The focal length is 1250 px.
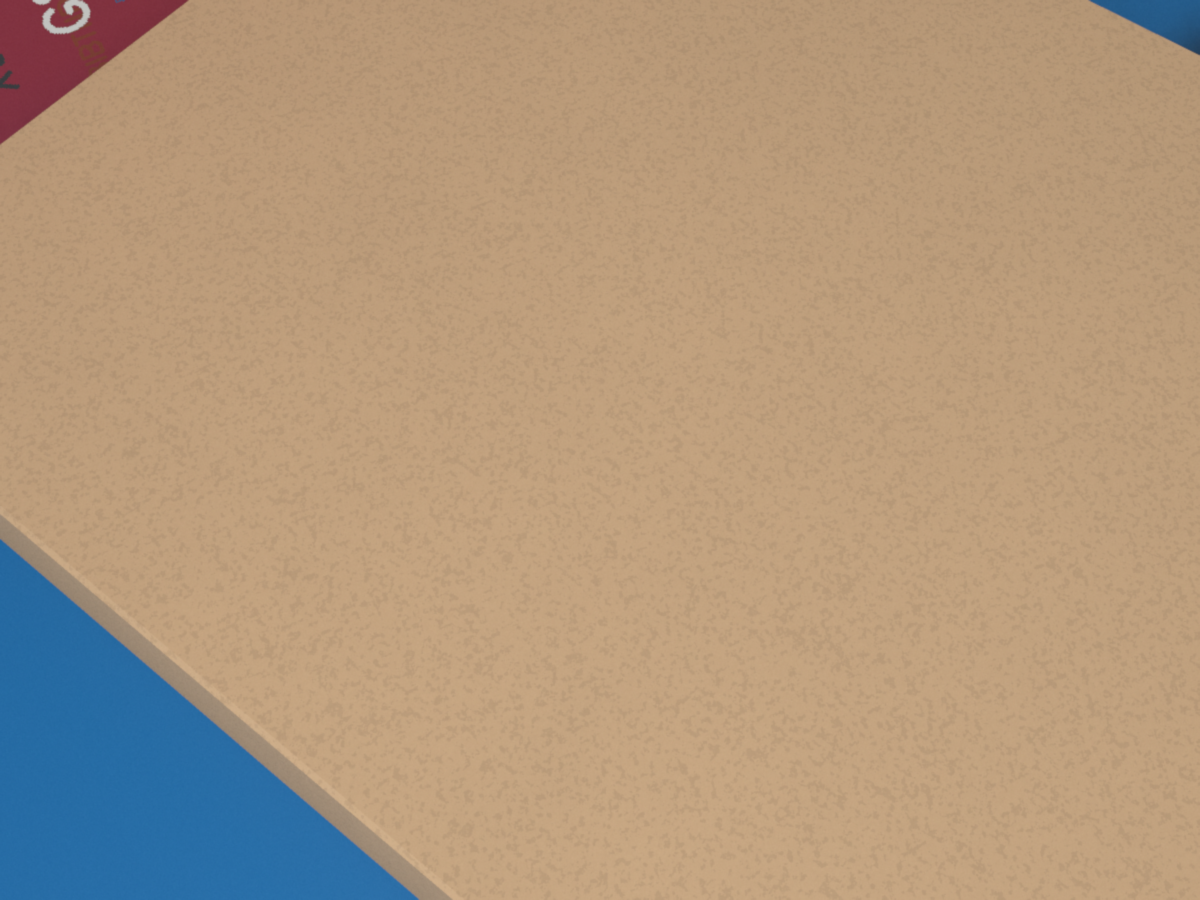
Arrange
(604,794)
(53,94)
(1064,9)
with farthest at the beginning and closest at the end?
1. (53,94)
2. (1064,9)
3. (604,794)

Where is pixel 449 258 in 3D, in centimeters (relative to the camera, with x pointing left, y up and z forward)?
(2.3, 2.9, 18.8)

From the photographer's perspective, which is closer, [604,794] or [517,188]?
[604,794]

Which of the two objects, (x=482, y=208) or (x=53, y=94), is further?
(x=53, y=94)

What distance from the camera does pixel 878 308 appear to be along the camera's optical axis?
0.185 meters

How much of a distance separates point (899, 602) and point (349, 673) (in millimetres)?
72

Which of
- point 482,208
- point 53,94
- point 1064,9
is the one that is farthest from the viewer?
point 53,94

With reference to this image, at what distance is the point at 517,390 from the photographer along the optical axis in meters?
0.178

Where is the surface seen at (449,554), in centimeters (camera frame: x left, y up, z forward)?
(2.0, -1.4, 16.6)

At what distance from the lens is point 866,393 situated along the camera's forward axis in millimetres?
178

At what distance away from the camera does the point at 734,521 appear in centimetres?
16.9

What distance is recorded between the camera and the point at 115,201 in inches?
7.59

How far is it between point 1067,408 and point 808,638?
2.06 inches

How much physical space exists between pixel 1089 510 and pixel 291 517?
4.26 inches

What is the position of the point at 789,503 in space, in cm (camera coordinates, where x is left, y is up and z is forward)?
(-2.6, -0.7, 17.0)

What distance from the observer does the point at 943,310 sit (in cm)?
18.5

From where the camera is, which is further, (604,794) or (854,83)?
(854,83)

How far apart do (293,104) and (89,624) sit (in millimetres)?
108

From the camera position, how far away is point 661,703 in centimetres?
15.7

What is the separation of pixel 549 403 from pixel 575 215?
0.034 meters

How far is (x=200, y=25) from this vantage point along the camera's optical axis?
8.28 inches

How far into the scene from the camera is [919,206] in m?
0.194

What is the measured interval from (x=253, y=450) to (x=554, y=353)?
4.4cm
